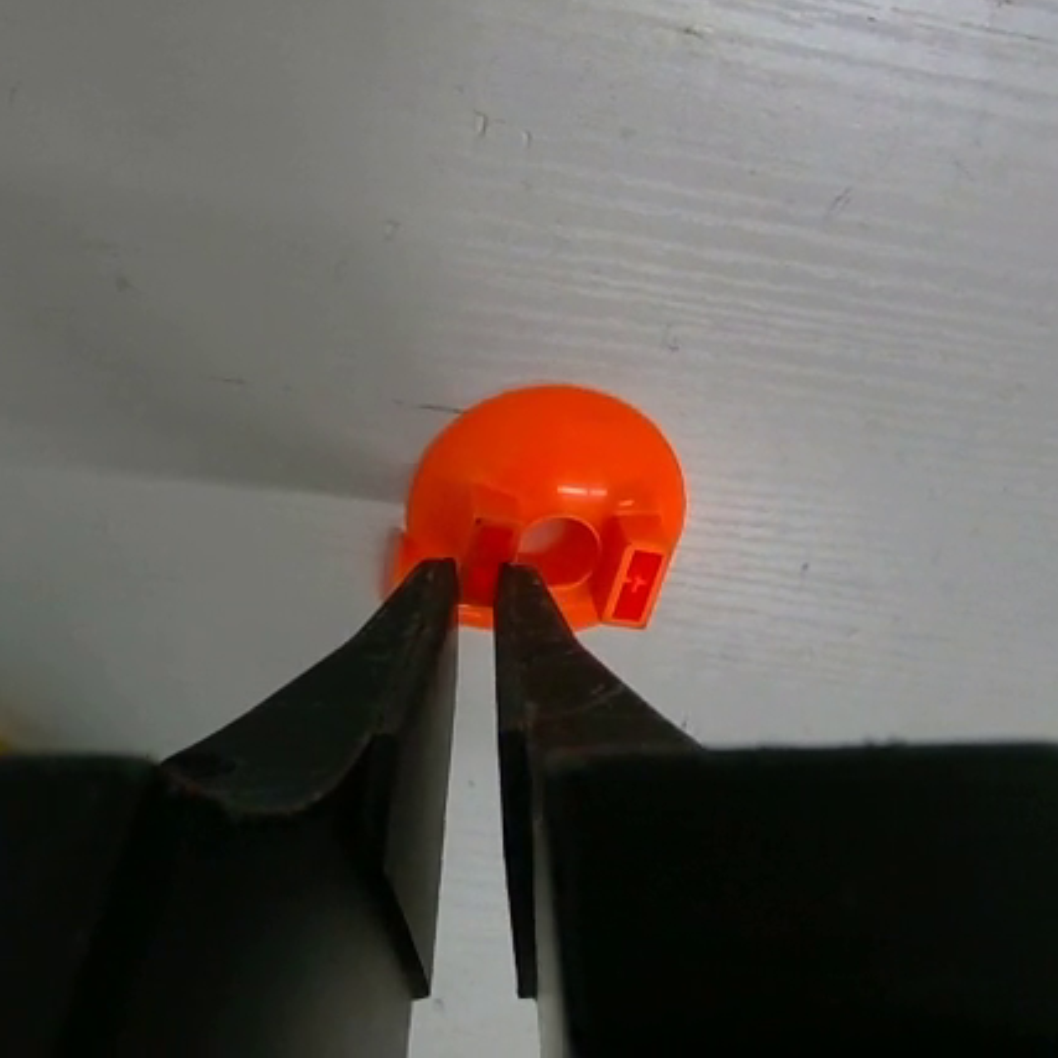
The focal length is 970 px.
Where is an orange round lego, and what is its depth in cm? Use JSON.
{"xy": [548, 476], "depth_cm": 15.4}
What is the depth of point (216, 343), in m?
0.146
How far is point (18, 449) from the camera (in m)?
0.151
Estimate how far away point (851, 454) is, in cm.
16.6
